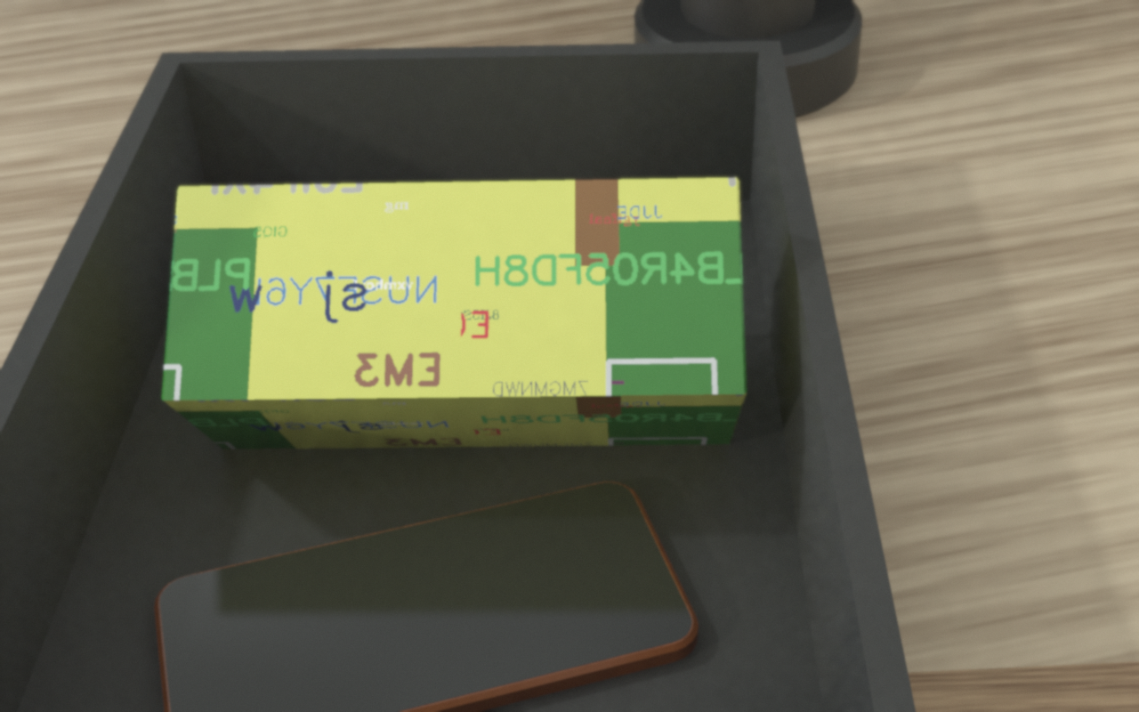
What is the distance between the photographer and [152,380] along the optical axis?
567 millimetres

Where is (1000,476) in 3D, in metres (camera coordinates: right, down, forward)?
(0.150, 0.042, 0.516)

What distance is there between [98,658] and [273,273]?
132 mm

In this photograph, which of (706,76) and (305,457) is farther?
(706,76)

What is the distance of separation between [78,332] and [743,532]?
23.3 centimetres

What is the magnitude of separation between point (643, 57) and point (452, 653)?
278 mm

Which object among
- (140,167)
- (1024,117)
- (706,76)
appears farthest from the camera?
(1024,117)

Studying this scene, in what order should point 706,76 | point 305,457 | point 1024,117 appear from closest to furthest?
point 305,457 < point 706,76 < point 1024,117

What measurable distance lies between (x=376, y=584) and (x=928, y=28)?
475 millimetres

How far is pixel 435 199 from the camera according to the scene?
48.2 centimetres

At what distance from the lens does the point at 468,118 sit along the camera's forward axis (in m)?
0.63

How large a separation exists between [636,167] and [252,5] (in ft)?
1.00

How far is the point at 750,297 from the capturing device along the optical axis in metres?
0.60

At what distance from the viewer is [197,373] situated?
18.45 inches

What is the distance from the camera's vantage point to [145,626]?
18.49 inches

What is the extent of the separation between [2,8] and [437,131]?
1.154 feet

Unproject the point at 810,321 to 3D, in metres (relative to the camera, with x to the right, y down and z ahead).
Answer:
(0.076, -0.011, 0.465)

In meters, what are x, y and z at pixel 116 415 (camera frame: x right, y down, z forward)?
(-0.164, 0.021, 0.535)

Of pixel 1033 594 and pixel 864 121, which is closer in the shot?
pixel 1033 594

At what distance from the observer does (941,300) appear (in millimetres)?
598

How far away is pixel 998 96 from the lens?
72.8cm

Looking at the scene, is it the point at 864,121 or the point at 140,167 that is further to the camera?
the point at 864,121

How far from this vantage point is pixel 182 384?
0.47m
